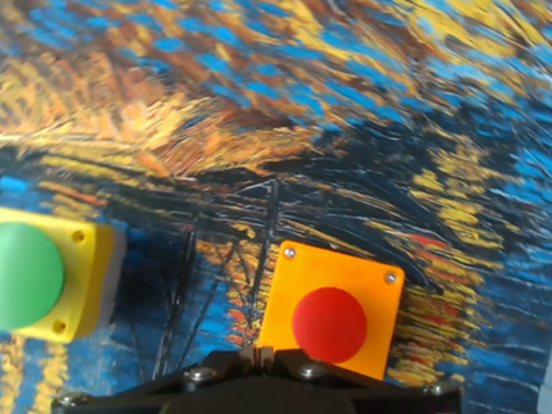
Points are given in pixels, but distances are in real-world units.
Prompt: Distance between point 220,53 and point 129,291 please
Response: Estimated: 17.8 cm.

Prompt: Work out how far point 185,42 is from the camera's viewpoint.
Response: Around 40.8 cm.

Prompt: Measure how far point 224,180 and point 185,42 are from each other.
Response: The distance is about 10.2 cm.

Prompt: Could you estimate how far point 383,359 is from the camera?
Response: About 32.3 cm from the camera.

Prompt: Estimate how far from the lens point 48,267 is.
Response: About 31.3 cm.

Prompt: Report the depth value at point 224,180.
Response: 40.0 cm or so.

